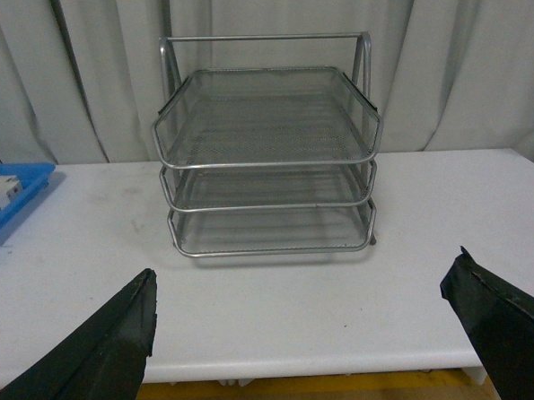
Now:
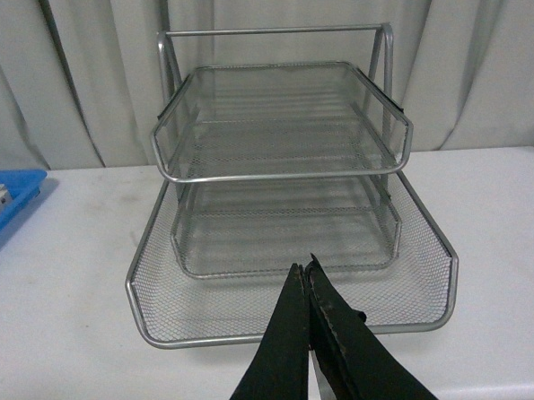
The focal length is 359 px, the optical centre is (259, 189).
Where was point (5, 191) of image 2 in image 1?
[17, 181]
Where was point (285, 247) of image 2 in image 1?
[273, 234]
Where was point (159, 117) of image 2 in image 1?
[159, 113]
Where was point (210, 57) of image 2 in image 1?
[208, 61]
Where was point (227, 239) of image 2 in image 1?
[220, 226]
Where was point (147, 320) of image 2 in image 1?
hidden
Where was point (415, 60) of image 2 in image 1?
[398, 66]
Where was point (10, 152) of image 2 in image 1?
[21, 146]
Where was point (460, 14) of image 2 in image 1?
[438, 24]
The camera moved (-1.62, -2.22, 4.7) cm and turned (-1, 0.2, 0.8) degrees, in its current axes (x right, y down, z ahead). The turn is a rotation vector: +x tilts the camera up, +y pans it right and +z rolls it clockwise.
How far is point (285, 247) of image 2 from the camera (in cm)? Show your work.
Same point in image 1: (273, 234)
Lens distortion: small
Corrected for the turn = (273, 234) rotated by (1, -0.2, -0.8) degrees = (272, 227)
Disparity in y = 227 − 247 = -20 px
Pixels from centre = 227 − 189 = 38 px
Depth = (focal length × move down − pixels from centre × move ahead) ÷ disparity = (359 × (-2.22) − 38 × 4.7) ÷ (-20) = (-796.98 − 178.6) ÷ (-20) = -975.58 ÷ (-20) = 48.8 cm
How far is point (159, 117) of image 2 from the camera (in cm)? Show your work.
Same point in image 1: (159, 113)
Lens distortion: small
Corrected for the turn = (159, 113) rotated by (1, -0.2, -0.8) degrees = (156, 108)
Disparity in y = 108 − 117 = -9 px, too small to triangulate
Depth by eye ≈ 39.7 cm
